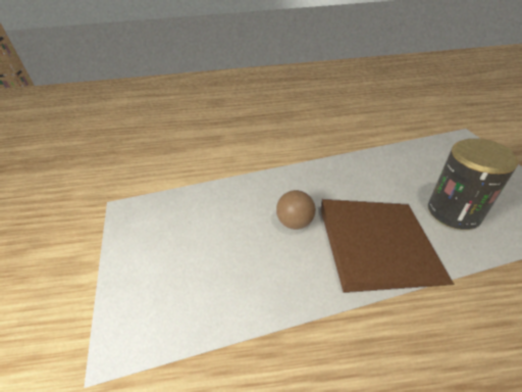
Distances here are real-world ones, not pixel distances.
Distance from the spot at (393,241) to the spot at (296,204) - 140 millimetres
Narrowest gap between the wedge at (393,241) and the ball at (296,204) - 14 millimetres
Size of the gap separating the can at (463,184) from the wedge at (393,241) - 21 millimetres
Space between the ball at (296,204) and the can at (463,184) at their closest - 172 millimetres
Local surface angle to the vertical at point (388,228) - 80 degrees
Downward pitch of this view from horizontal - 43 degrees
